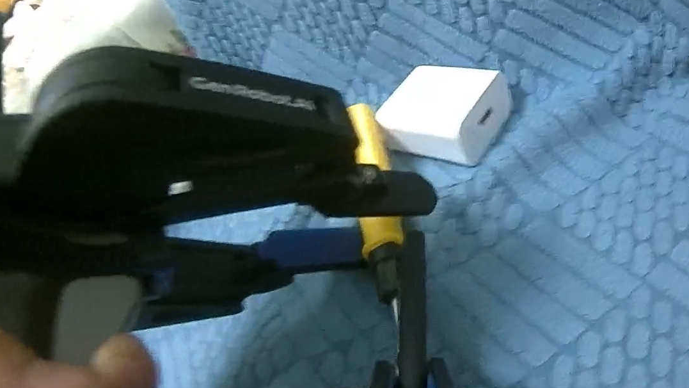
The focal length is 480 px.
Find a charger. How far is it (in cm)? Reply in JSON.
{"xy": [444, 112], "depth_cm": 22.1}
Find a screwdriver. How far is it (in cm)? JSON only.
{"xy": [380, 234], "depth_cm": 19.8}
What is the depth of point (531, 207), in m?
0.202
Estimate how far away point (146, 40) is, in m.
0.293
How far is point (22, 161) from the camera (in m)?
0.083
